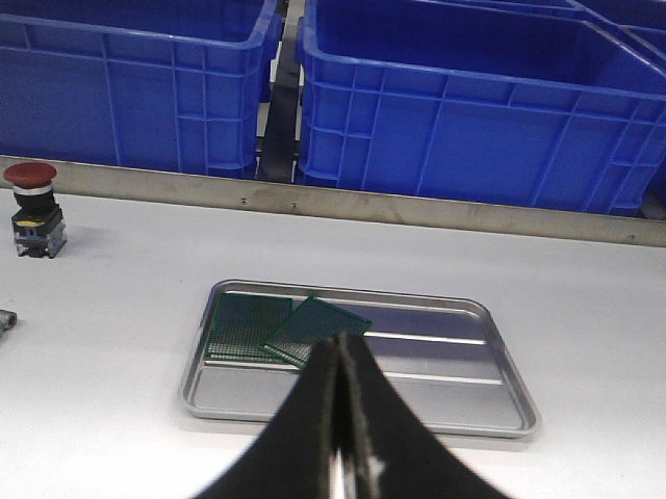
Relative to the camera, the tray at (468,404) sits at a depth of 354 millimeters.
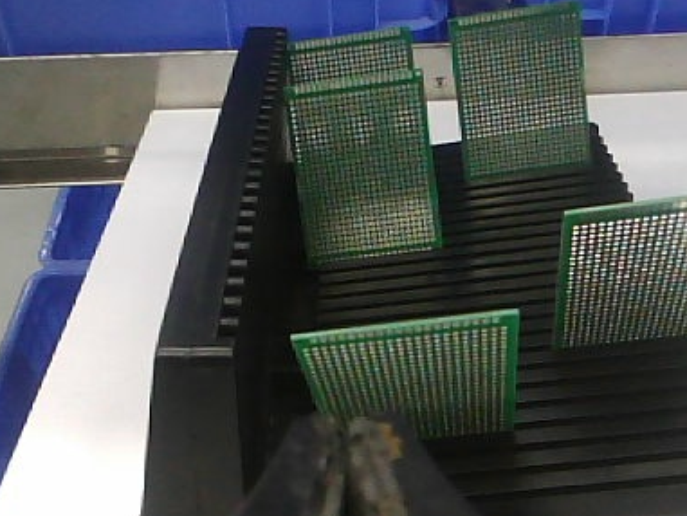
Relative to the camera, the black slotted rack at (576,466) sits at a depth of 274 millimeters.
